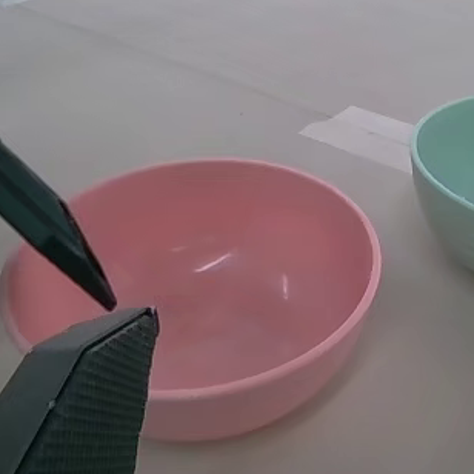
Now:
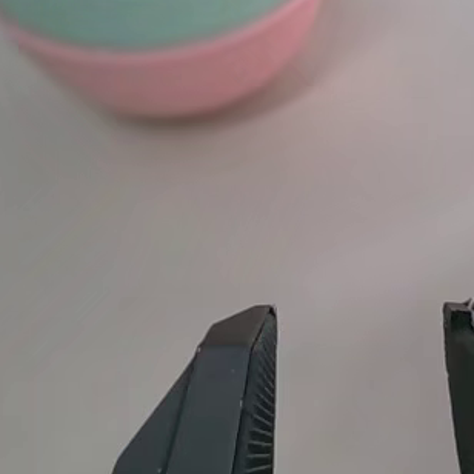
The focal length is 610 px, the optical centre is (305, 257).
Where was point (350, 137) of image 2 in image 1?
[420, 407]
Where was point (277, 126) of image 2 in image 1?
[343, 409]
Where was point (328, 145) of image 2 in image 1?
[402, 420]
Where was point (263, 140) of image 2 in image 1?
[334, 427]
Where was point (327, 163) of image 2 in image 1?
[409, 441]
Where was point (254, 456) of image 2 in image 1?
on the gripper
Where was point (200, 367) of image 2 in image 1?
on the gripper
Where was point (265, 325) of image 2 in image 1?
on the gripper
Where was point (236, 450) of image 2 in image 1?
on the gripper
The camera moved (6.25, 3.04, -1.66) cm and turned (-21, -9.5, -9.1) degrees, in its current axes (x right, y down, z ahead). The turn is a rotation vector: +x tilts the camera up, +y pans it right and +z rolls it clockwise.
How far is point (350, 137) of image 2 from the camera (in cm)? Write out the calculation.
Match in image 1: (420, 407)
Lens distortion: small
Corrected for the turn = (420, 407) rotated by (21, 9.5, 9.1) degrees = (517, 207)
Parallax in x = 517 − 350 = 167 px
Pixels from centre = 517 − 305 = 212 px
Depth = (focal length × move right − pixels from centre × move ahead) ÷ parallax = (610 × 6.25 − 212 × (-1.66)) ÷ 167 = (3812.5 − (-351.92)) ÷ 167 = 4164.42 ÷ 167 = 24.9 cm
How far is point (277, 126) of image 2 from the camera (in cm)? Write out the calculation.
Match in image 1: (343, 409)
Lens distortion: small
Corrected for the turn = (343, 409) rotated by (21, 9.5, 9.1) degrees = (438, 196)
Parallax in x = 438 − 277 = 161 px
Pixels from centre = 438 − 305 = 133 px
Depth = (focal length × move right − pixels from centre × move ahead) ÷ parallax = (610 × 6.25 − 133 × (-1.66)) ÷ 161 = (3812.5 − (-220.78)) ÷ 161 = 4033.28 ÷ 161 = 25.1 cm
